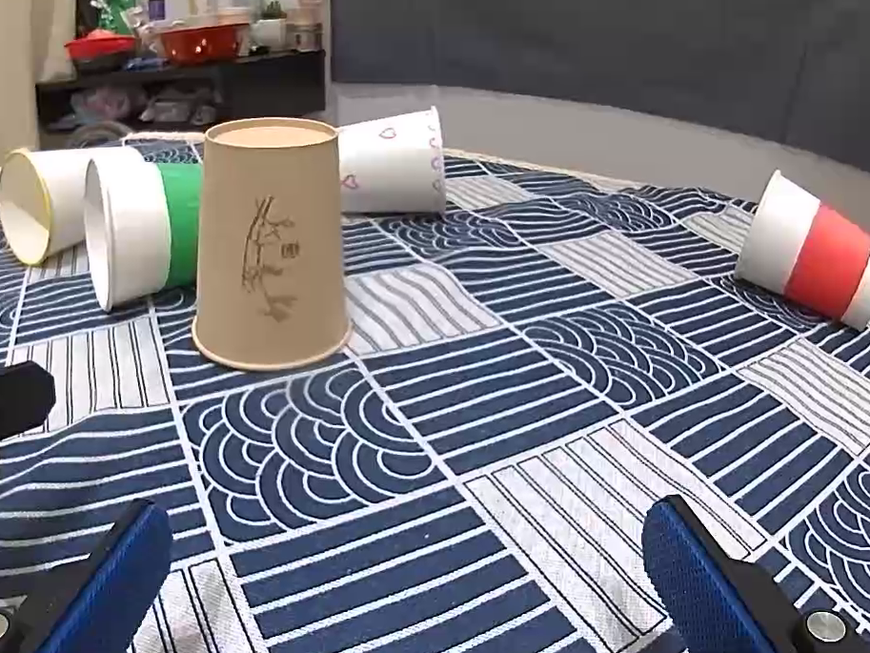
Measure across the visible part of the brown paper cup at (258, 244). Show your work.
True size ≈ 5.4 cm
Endpoints: (199, 244), (340, 244)
Apparent size = 340 − 199 = 141 px
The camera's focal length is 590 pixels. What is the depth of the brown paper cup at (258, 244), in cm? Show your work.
Depth = focal length × true size ÷ apparent size = 590 × 5.4 ÷ 141 = 22.6 cm
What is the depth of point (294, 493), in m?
0.170
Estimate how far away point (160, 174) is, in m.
0.249
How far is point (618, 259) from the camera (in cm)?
33.3
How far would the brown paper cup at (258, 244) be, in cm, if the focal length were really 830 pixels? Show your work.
Depth = focal length × true size ÷ apparent size = 830 × 5.4 ÷ 141 = 31.8 cm
